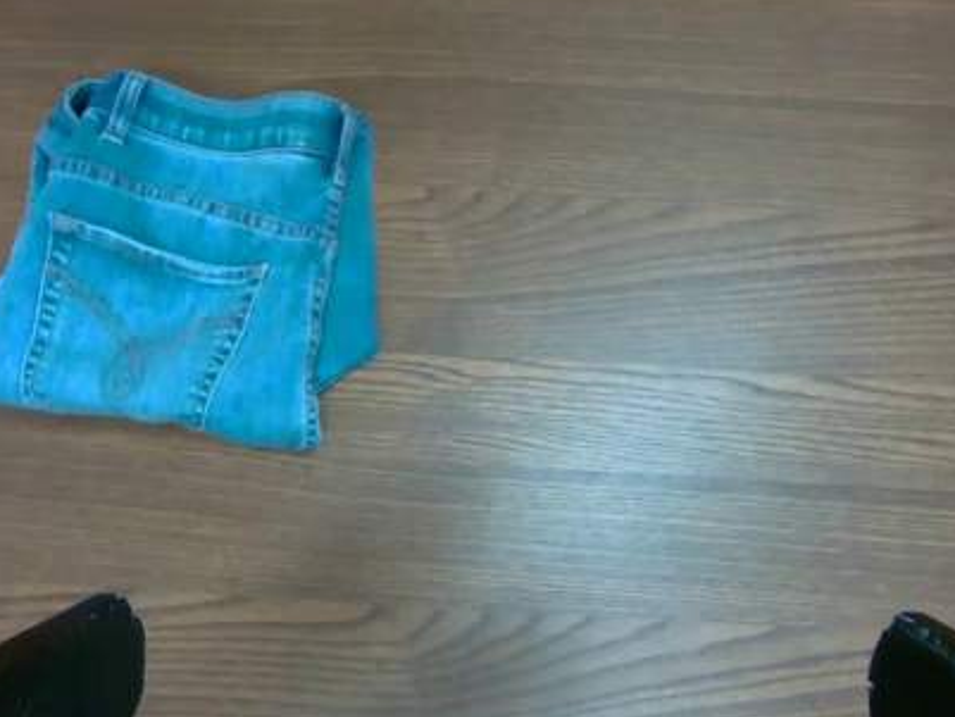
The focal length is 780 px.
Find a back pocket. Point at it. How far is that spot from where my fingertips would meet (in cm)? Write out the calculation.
Where the fingertips would meet: at (504, 640), depth ≈ 9.5 cm
Back pocket: at (141, 308), depth ≈ 48.0 cm
Ahead = object depth - fingertip depth = 48.0 - 9.5 = 38.5 cm
Right of the fingertips ≈ -23.0 cm
Down from the fingertips ≈ -7.0 cm
Total distance = sqrt(ahead^2 + right^2 + down^2) = sqrt(38.5^2 + (-23.0)^2 + (-7.0)^2) = 45.4 cm
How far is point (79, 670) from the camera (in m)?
0.08
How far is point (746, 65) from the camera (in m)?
0.58
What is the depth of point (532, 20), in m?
0.58
